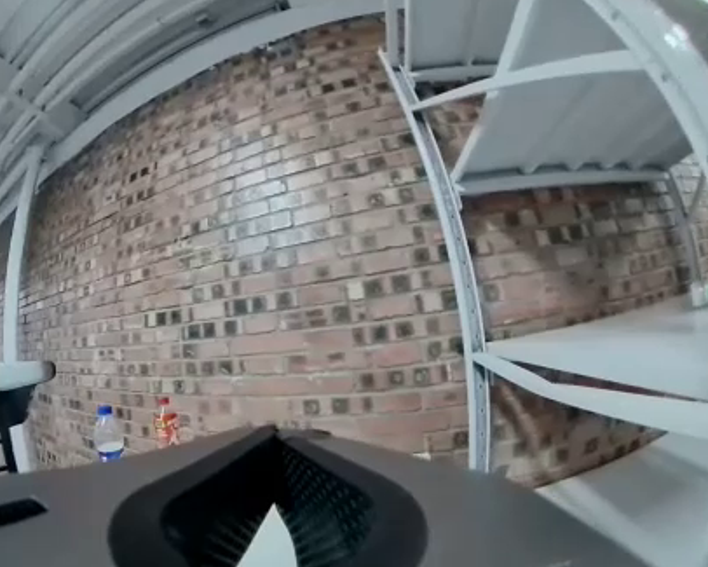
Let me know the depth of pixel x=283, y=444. approximately 9.1cm
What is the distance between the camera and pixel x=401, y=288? approximately 73.0cm
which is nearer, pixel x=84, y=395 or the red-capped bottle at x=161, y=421 the red-capped bottle at x=161, y=421
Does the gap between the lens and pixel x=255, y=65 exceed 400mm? yep
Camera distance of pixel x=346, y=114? approximately 82.8cm
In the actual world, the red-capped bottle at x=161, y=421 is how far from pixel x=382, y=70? approximately 133.2cm
